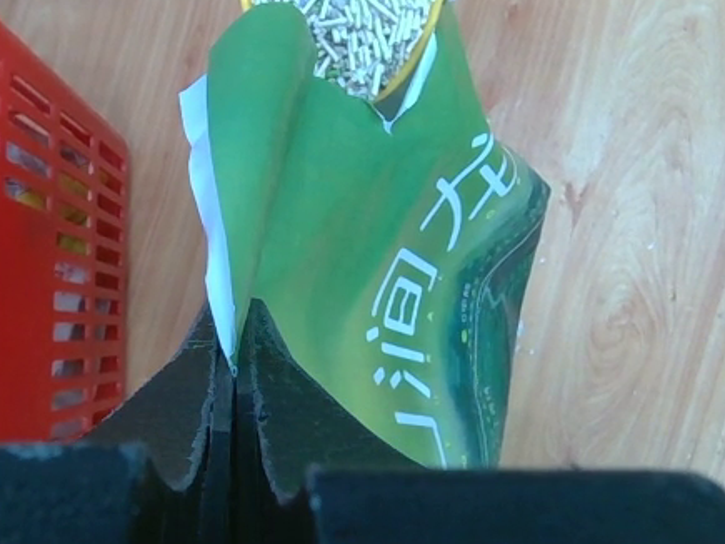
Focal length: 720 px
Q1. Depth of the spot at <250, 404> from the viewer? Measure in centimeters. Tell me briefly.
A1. The spot at <250, 404> sits about 9.1 cm away.

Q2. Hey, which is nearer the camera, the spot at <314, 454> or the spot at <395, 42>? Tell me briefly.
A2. The spot at <314, 454> is the nearer one.

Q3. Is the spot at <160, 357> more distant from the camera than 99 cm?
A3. no

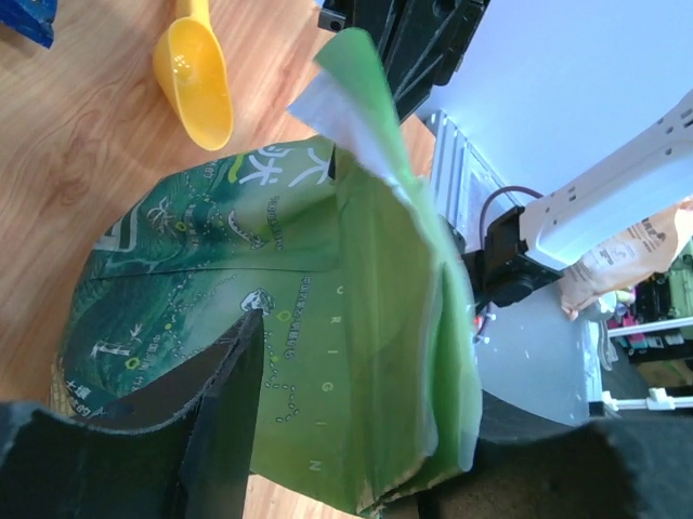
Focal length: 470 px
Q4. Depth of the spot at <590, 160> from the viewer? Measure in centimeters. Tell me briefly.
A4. The spot at <590, 160> sits about 80.6 cm away.

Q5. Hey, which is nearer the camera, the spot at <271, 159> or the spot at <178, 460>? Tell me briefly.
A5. The spot at <178, 460> is the nearer one.

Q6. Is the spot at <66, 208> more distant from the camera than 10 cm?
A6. yes

